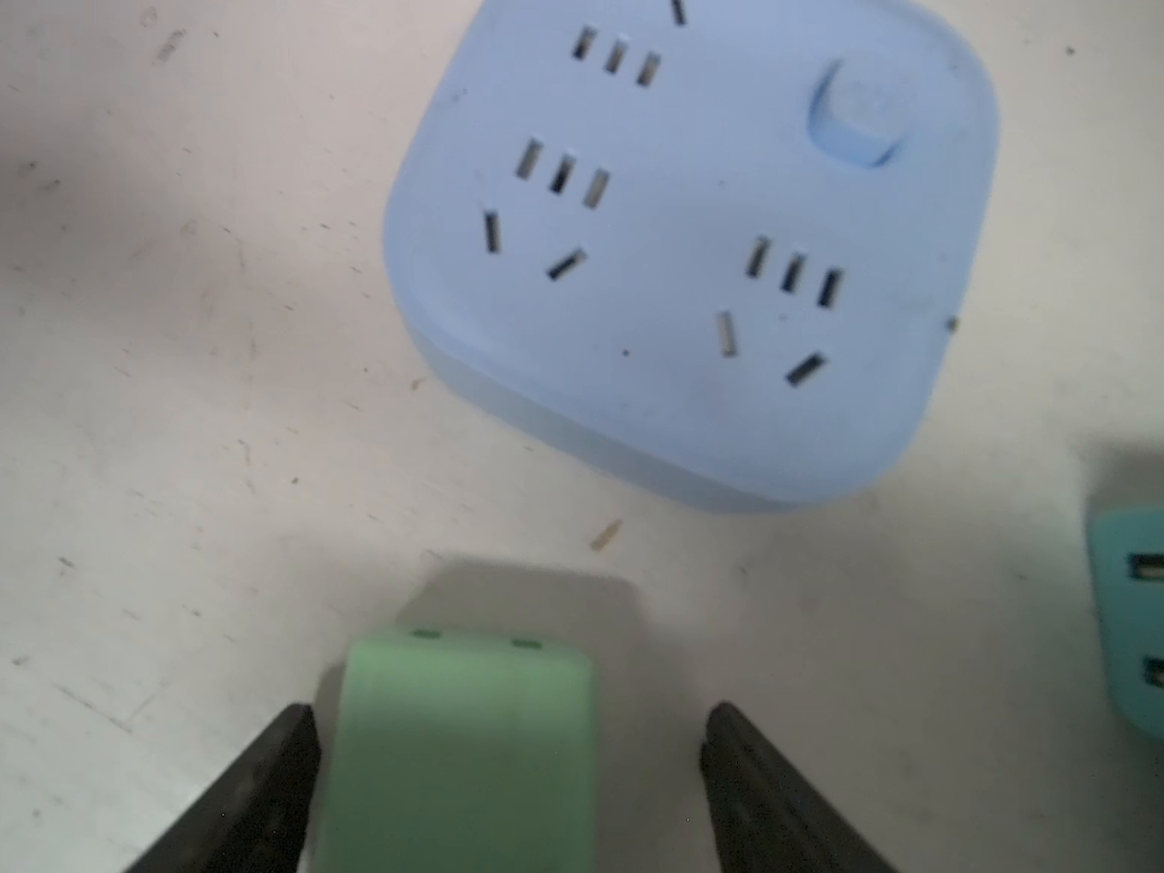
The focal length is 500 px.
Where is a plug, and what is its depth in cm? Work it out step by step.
Position in the image: (691, 188)
Opposite edges: (385, 255), (972, 255)
Apparent span = 972 − 385 = 587 px
Real span ≈ 10.0 cm
Distance from the camera = focal length × real span ÷ apparent span = 500 × 10.0 ÷ 587 = 8.5 cm
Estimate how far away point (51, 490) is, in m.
0.106
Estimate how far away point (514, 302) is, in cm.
8.4
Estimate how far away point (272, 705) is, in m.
0.099
